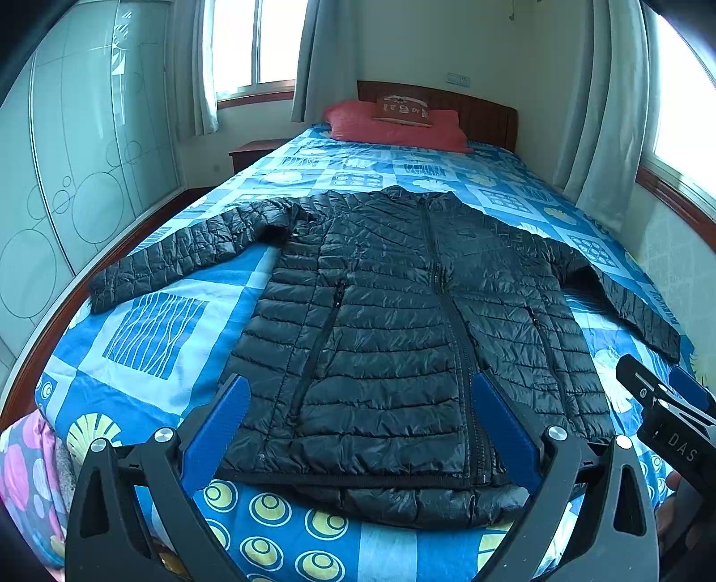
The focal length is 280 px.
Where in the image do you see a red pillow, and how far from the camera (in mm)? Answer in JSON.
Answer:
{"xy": [394, 128], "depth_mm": 1335}

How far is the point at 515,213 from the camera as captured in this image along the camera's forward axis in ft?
2.38

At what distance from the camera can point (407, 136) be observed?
1.33m

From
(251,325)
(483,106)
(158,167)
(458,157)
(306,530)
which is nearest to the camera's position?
(306,530)

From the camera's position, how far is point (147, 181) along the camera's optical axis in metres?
1.61

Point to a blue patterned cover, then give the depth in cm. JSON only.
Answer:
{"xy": [152, 327], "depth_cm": 32.2}

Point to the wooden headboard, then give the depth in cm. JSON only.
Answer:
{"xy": [483, 112], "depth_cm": 146.9}

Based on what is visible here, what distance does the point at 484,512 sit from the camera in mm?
162

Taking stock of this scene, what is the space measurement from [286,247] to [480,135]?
1832 mm

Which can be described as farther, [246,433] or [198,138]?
[198,138]

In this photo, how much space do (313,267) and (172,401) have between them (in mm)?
281

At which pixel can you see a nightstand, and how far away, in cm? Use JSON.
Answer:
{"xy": [251, 152], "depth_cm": 159.2}

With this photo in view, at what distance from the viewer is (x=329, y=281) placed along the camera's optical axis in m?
0.40

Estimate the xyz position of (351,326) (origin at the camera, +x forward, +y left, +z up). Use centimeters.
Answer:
(33.6, 1.1, -3.3)

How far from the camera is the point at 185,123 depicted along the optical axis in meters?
1.63

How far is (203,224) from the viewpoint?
0.52 m

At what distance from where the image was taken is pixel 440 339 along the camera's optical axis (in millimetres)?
308

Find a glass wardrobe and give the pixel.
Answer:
[67,179]

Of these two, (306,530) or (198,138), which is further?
(198,138)

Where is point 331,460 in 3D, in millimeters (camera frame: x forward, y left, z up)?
(193, 23, -130)

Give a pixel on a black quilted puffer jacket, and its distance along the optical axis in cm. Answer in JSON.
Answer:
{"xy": [394, 323], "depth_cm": 33.9}

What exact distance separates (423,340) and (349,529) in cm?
22.0

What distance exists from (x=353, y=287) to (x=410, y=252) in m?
0.15
